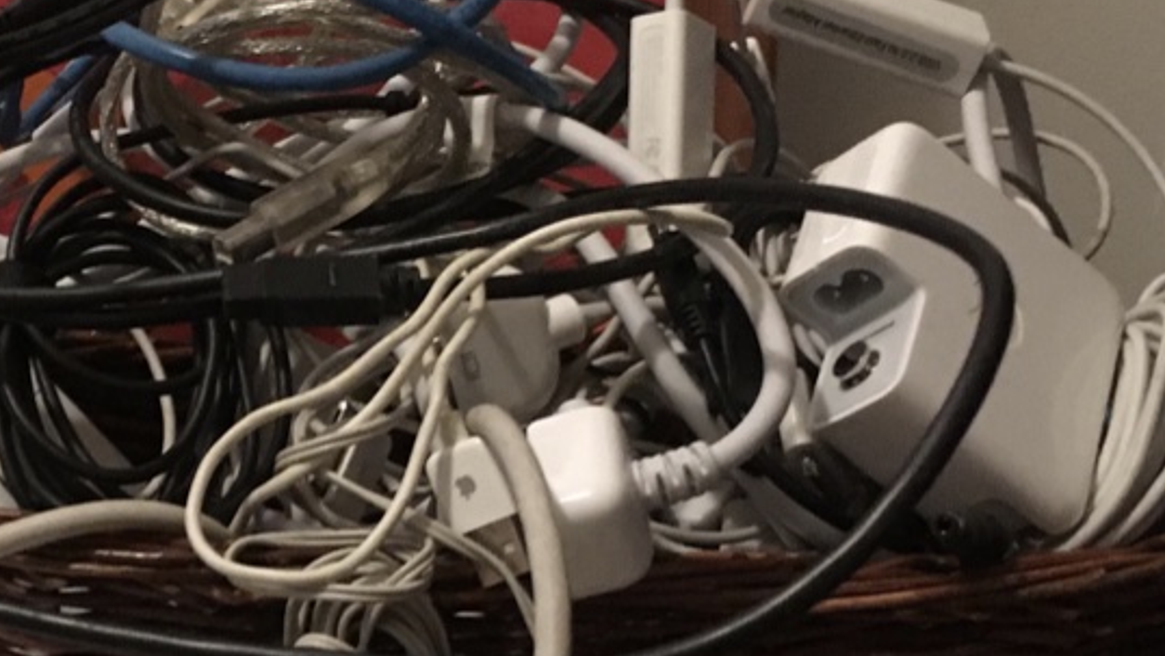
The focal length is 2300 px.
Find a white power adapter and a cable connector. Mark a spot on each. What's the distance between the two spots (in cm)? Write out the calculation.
White power adapter: at (932, 328), depth ≈ 53.5 cm
Cable connector: at (862, 18), depth ≈ 61.7 cm
Offset across the image ≈ 8.9 cm
Depth offset = 61.7 - 53.5 = 8.2 cm
Distance = √(offset across the image² + depth offset²) = √(8.9² + 8.2²) = 12.1 cm
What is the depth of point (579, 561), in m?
0.509
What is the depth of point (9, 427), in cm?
58.3
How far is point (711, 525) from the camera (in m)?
0.574
